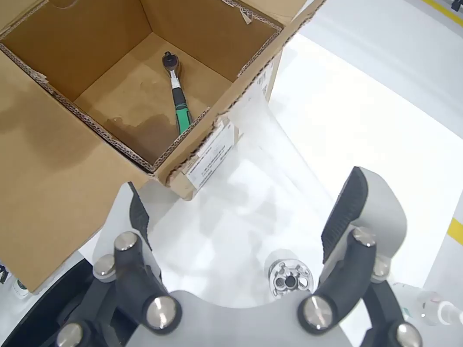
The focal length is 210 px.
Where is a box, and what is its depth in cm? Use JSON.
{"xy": [83, 17], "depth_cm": 30.6}
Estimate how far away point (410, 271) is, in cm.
32.5
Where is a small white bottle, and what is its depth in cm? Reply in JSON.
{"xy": [423, 305], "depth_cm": 23.3}
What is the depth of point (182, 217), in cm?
33.6
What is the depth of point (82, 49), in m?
0.335
